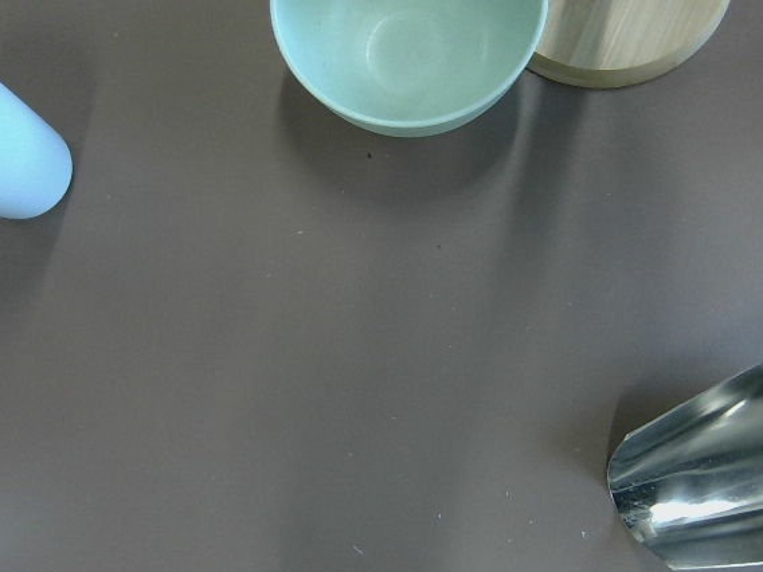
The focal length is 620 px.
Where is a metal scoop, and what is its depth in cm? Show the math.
Position in the image: (742, 477)
Edge pixels: (730, 379), (746, 565)
Apparent size = sqrt((746 - 730)**2 + (565 - 379)**2) = 187 px
True size ~ 9.3 cm
Depth = focal length * true size / apparent size = 620 * 9.3 / 187 = 30.8 cm
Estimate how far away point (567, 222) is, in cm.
34.3
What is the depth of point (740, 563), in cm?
30.9
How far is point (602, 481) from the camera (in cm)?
33.0
